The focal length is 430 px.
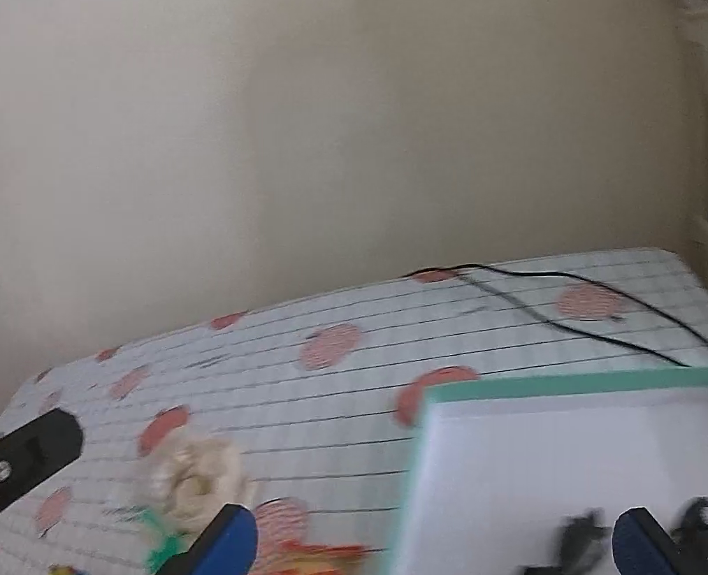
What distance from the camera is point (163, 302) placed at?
2.348 feet

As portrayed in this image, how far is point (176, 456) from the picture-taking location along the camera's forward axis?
11.89 inches

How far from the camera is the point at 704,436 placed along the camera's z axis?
189mm

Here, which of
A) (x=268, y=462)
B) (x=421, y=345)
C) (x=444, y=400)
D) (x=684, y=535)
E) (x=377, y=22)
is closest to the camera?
(x=684, y=535)

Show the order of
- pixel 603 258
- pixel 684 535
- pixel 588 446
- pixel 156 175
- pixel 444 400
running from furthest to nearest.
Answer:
pixel 156 175, pixel 603 258, pixel 444 400, pixel 588 446, pixel 684 535

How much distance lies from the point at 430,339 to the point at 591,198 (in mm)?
293

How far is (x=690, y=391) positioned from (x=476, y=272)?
0.274 meters

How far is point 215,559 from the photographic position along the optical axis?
0.251 feet

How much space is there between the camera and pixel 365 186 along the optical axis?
546 mm

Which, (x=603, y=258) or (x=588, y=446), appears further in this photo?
(x=603, y=258)

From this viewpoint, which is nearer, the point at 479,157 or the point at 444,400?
the point at 444,400

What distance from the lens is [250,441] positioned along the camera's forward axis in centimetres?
34.3

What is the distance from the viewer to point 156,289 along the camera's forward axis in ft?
2.313

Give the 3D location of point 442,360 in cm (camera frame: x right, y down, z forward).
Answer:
(7.3, 6.1, 34.9)

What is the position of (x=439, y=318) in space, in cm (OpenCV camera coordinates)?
(8.2, 3.0, 40.7)

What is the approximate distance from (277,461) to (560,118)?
1.540 ft

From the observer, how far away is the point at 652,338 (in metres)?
0.285

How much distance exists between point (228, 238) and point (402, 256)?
25.8 centimetres

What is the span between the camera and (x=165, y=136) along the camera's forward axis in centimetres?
56.6

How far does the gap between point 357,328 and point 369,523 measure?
23.0 cm

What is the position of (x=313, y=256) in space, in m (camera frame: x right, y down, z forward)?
(-0.058, -0.045, 0.610)

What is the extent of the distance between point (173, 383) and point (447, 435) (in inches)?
14.00

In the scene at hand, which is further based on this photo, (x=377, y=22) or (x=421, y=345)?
(x=377, y=22)
